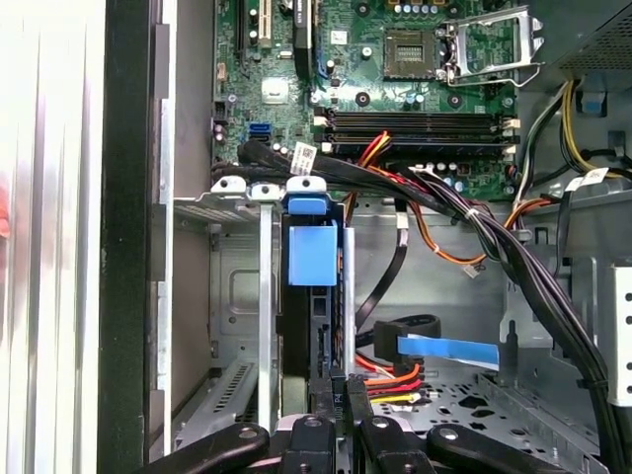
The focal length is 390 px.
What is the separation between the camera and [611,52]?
26.5 centimetres

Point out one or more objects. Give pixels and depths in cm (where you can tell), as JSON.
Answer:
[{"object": "blue flat wire", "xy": [449, 348]}, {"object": "cage", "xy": [238, 286], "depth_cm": 32.3}, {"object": "blue carrier", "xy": [311, 252], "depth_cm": 17.2}]

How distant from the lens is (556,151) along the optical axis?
32.2 centimetres

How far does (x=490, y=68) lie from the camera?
0.999 feet

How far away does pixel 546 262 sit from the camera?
255 millimetres

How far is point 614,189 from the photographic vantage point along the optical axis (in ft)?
0.92

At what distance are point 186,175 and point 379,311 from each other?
0.19 metres

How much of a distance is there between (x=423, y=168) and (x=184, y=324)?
0.20 m

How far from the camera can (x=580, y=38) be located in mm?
252

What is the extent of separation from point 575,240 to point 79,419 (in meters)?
0.40

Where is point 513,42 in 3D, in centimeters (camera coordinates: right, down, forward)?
(15.9, -15.8, 31.0)

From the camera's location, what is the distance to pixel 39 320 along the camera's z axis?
326 millimetres

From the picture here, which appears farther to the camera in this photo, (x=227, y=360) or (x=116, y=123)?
(x=227, y=360)

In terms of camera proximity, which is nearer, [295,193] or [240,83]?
[295,193]

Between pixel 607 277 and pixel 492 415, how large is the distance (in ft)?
0.42

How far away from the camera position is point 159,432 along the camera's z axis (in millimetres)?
162

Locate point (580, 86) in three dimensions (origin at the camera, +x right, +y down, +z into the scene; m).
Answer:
(0.216, -0.126, 0.314)

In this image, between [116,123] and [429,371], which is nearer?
[116,123]
